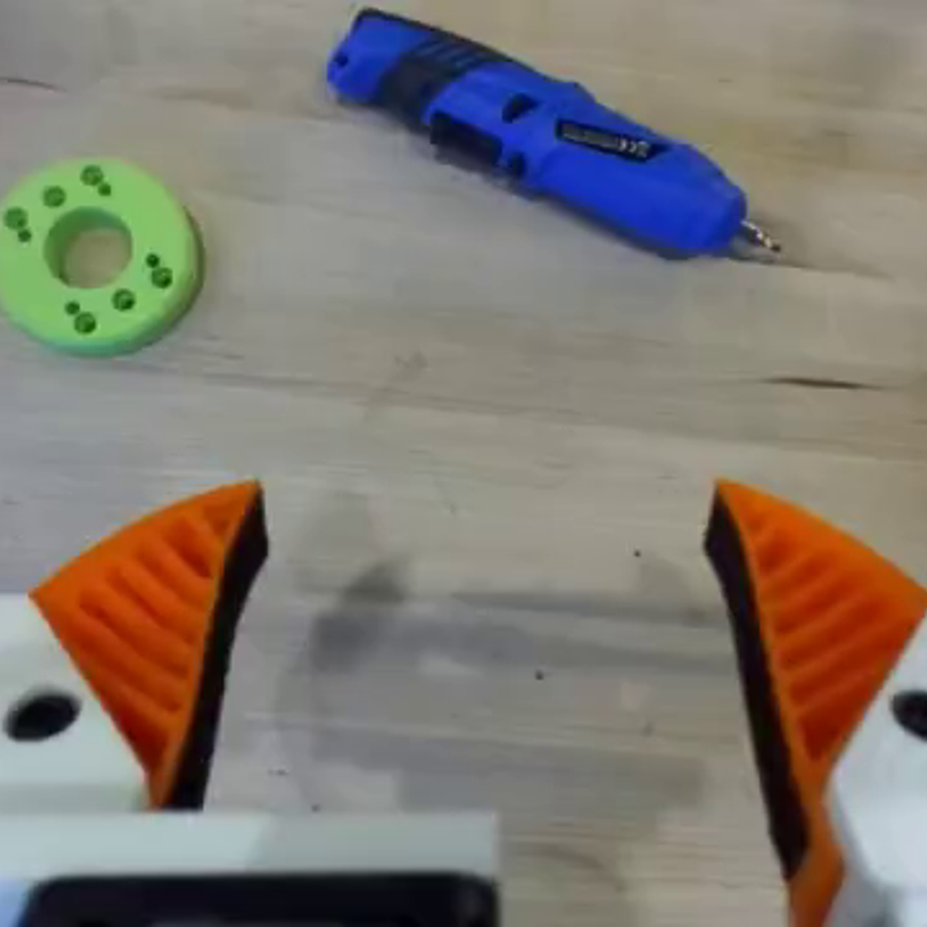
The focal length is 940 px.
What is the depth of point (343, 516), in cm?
43.5
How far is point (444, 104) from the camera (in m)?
0.44
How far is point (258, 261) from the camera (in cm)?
45.2
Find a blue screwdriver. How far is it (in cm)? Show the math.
Position in the image: (534, 135)
Edges: (338, 42), (775, 243)
Span in the image = √((775 - 338)² + (243 - 42)²) = 481 px
Physical span ≈ 23.7 cm
Depth = focal length × physical span / span in the image = 940 × 23.7 / 481 = 46.3 cm
